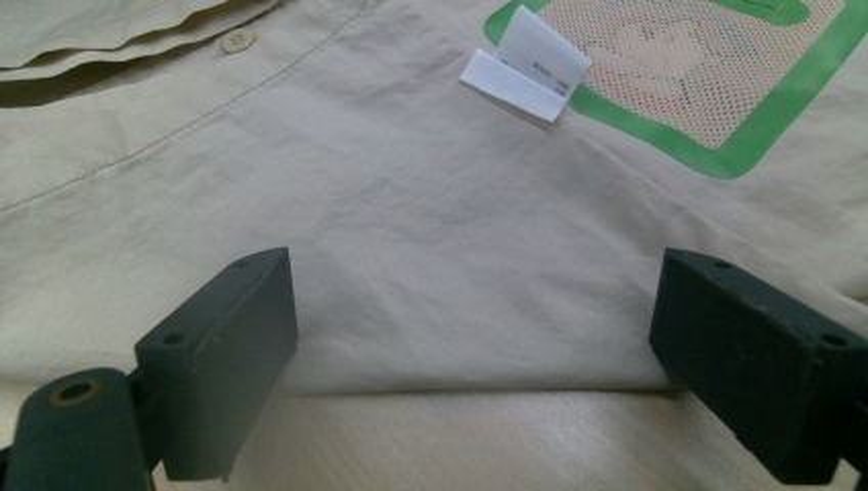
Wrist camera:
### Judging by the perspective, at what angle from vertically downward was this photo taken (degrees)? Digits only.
28

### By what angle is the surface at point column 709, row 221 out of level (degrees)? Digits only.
6

